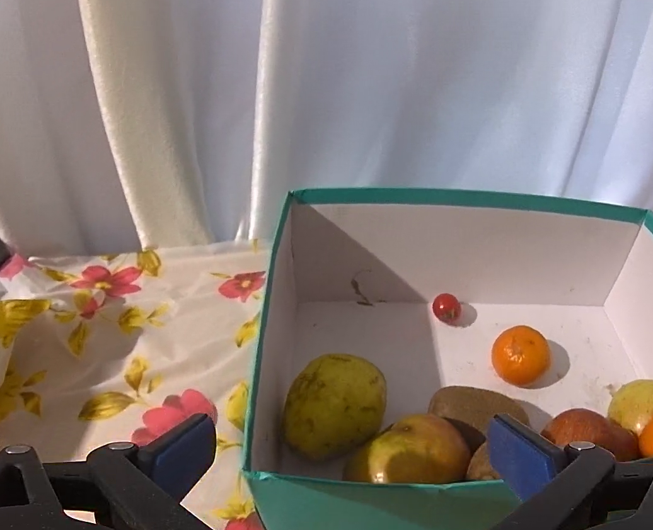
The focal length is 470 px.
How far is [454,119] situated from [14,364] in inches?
17.47

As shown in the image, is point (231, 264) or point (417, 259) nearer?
point (417, 259)

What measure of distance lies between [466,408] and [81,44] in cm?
40.4

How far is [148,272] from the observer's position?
42.4cm

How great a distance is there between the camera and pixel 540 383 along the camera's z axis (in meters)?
0.323

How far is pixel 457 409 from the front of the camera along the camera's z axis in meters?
0.268

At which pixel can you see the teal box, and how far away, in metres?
[386,504], 0.175 metres

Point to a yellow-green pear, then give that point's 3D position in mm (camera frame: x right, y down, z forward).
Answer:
(334, 406), at (4, 79, 253)

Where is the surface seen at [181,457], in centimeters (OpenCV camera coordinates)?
(-3.8, 4.8, 10.9)

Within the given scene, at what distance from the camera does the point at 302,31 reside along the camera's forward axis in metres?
0.308

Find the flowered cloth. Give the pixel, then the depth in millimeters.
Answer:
(52, 369), 339 millimeters

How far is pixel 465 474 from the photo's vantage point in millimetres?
216

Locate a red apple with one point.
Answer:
(588,435)

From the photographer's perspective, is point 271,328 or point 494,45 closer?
point 271,328

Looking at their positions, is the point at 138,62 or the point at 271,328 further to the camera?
the point at 138,62

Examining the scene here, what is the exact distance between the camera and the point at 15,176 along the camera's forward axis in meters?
0.372

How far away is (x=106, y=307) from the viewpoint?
1.279 ft

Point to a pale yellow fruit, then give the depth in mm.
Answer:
(645, 398), 247 mm

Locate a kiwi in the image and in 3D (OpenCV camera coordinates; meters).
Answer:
(474, 406), at (0.090, 0.086, 0.268)

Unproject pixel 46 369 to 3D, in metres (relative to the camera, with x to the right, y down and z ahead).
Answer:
(-0.236, 0.082, 0.339)

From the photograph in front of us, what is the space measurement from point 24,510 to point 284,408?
0.218 meters

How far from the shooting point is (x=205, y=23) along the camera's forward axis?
1.035ft

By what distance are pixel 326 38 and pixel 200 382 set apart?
0.884 ft
